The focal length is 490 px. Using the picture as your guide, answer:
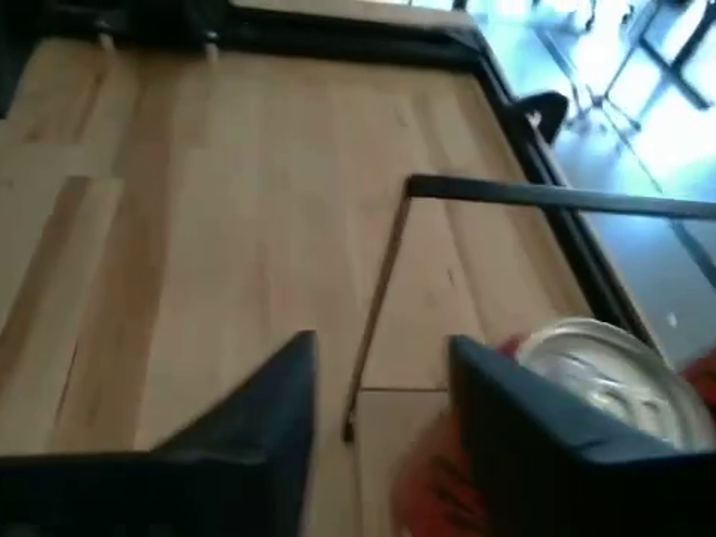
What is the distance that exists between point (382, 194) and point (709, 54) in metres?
3.60

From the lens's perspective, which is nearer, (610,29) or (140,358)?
(140,358)

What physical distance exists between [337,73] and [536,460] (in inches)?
21.14

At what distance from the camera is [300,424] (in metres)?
0.08

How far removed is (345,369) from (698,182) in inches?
94.19

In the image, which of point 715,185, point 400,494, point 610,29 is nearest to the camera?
point 400,494

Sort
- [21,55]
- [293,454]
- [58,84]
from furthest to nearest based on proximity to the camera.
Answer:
[58,84]
[21,55]
[293,454]

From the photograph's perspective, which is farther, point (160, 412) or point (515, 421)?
point (160, 412)

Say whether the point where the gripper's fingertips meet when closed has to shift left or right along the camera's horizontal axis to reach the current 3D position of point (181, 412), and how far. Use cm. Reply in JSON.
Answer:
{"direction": "left", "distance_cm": 11.1}

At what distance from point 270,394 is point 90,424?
0.24 m

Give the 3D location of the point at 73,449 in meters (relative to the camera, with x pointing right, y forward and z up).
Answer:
(-0.152, 0.254, -0.097)

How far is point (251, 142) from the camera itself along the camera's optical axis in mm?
441

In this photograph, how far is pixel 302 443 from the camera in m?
0.08

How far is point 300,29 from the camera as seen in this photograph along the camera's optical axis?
56.7 centimetres

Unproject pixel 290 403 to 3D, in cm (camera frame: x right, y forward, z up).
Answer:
(-1.0, 7.0, -2.0)

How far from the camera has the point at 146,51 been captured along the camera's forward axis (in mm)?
511

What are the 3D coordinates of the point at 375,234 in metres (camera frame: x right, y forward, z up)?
(0.014, 0.393, 0.027)

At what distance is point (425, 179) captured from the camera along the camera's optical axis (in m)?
0.16

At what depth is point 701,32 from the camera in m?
2.81

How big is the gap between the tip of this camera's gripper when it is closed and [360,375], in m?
0.20

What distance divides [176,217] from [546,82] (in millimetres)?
2565

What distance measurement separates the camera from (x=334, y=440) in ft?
0.92

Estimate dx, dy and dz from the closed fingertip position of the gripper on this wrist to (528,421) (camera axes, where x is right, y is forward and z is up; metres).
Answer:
(0.016, -0.041, -0.003)

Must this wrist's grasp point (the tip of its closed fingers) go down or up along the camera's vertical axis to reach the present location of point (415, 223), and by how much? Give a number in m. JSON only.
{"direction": "up", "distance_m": 0.057}

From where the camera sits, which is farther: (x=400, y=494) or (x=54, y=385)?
(x=54, y=385)

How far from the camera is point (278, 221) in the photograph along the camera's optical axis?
1.258ft

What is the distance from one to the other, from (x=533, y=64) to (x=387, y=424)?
2.78m
